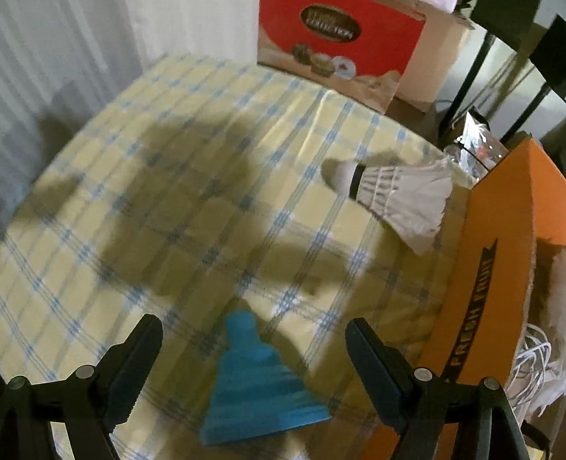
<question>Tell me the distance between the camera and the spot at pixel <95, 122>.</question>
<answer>Approximately 20.6 cm.</answer>
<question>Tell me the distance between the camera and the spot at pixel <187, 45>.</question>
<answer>Approximately 28.9 cm.</answer>
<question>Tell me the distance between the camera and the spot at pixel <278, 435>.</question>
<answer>Approximately 12.1 cm.</answer>
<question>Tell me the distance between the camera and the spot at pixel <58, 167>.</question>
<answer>Approximately 18.1 cm.</answer>
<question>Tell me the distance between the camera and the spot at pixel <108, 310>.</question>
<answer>Approximately 13.8 cm.</answer>
